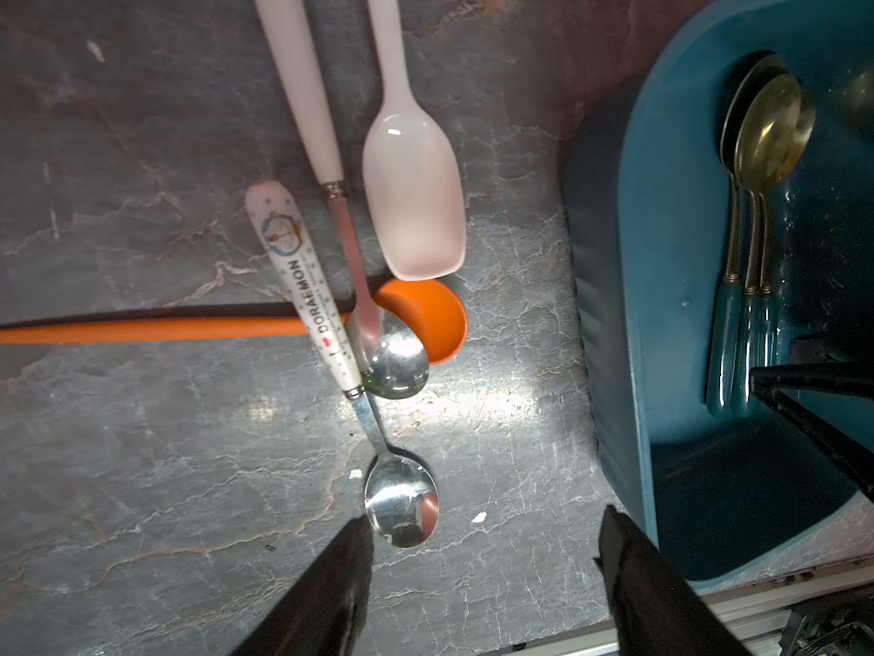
Prompt: Would the gripper still be short of the pink-handled metal spoon near (x=359, y=272) after advancing 3 centimetres in the direction it points?
Response: yes

Prompt: Work out how much the end effector should move sideways and vertically to point at the Doraemon spoon near (x=332, y=317). In cm, please. Round it.
Response: 6 centimetres left and 2 centimetres up

Prompt: quick check: the pink-handled metal spoon near (x=359, y=272) left or right of the tool tip
Response: left

Prompt: how far is the orange spoon near (x=422, y=317) in front of gripper along the direction its pointing
In cm, please. Round it.
Response: 9 centimetres

Prompt: Distance between end-effector fingertips and the pale pink plastic spoon near (x=414, y=198), in cm? Round it.
Response: 12 centimetres

